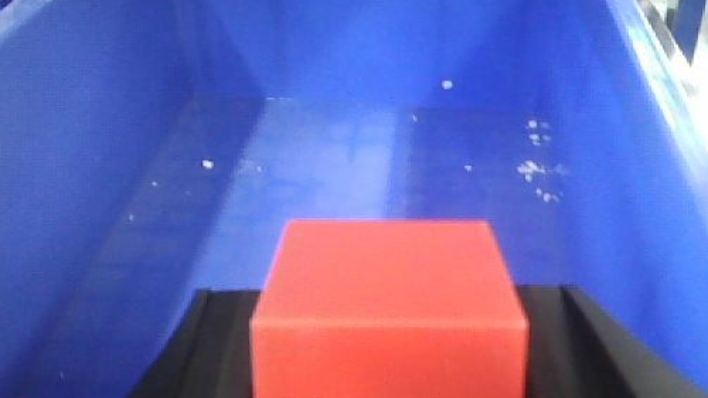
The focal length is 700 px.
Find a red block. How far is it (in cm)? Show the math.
Location: (388, 360)
Edge pixels: (251, 364), (527, 364)
Size in the image = 527 - 251 = 276 px
Real size ~ 3.2 cm
Depth = focal length * real size / size in the image = 700 * 3.2 / 276 = 8.1 cm
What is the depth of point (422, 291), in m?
0.088
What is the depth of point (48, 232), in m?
0.404
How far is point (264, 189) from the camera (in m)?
0.519
